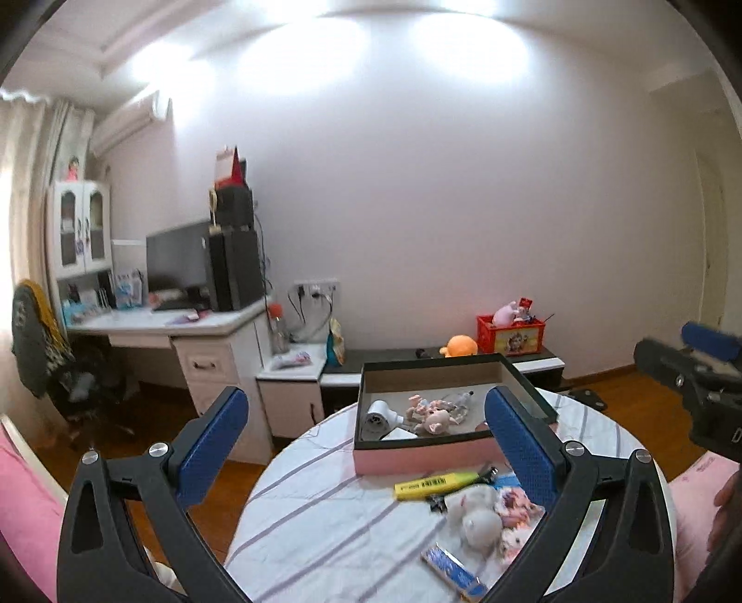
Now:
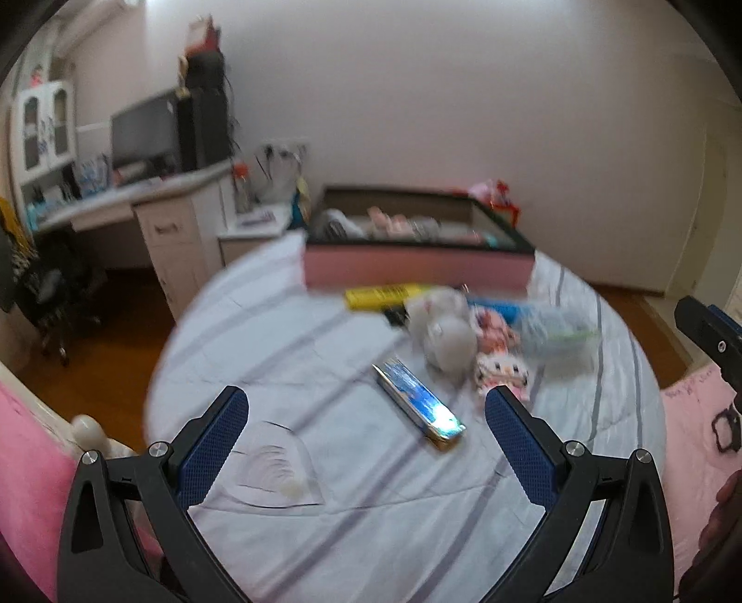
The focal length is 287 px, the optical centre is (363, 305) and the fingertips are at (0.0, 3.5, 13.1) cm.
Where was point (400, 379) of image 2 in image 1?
[440, 560]
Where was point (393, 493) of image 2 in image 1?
out of view
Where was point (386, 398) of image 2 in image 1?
[429, 573]
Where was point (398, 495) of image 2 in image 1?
out of view
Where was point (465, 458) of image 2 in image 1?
out of view
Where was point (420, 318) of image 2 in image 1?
[456, 512]
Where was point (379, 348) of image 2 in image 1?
[423, 533]
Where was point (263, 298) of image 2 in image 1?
[321, 490]
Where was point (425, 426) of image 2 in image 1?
[459, 591]
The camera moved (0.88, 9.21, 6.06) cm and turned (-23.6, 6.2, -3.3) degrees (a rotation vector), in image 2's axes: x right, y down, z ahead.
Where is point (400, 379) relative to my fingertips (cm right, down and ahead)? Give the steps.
Match in image 1: (440, 560)
Lens distortion: too large to triangulate
Depth by eye ≈ 20.1 cm
Right of the camera ≈ 2.7 cm
Down from the camera ≈ 5.4 cm
Offset = (right, down, depth) − fingertips = (2.7, 5.4, 20.1) − (0.0, 3.5, 13.1) = (2.7, 1.9, 7.0) cm
Between the fingers? no
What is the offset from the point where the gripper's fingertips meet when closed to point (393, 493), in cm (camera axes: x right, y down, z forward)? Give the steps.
Match in image 1: out of view, so can't triangulate
Depth by eye ≈ 13.9 cm
Right of the camera ≈ 1.7 cm
Down from the camera ≈ 10.8 cm
Offset = (right, down, depth) − fingertips = (1.7, 10.8, 13.9) − (0.0, 3.5, 13.1) = (1.7, 7.3, 0.8) cm
Between the fingers? no
